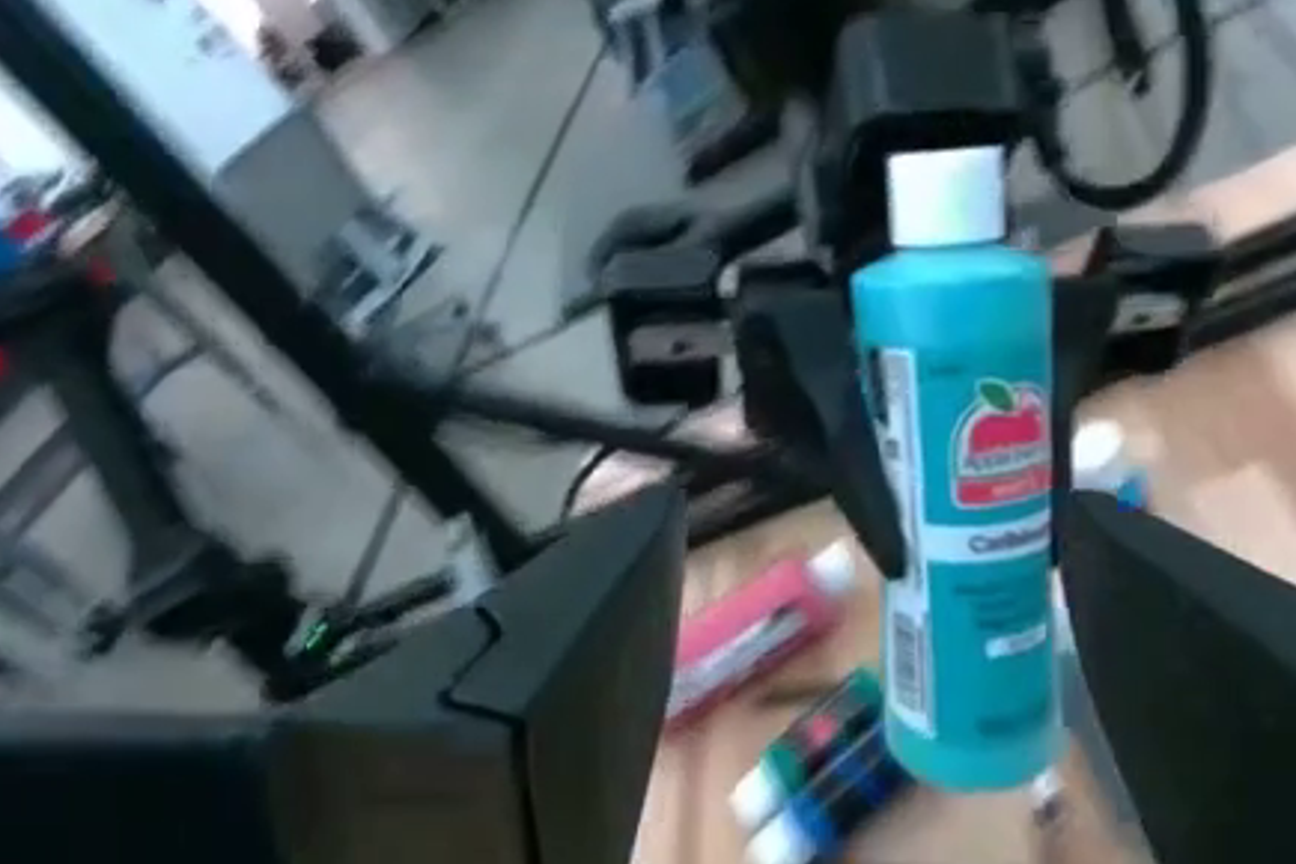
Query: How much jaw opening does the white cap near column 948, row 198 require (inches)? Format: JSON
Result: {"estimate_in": 1.1}
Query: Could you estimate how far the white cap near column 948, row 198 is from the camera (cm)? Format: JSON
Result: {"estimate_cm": 23.5}
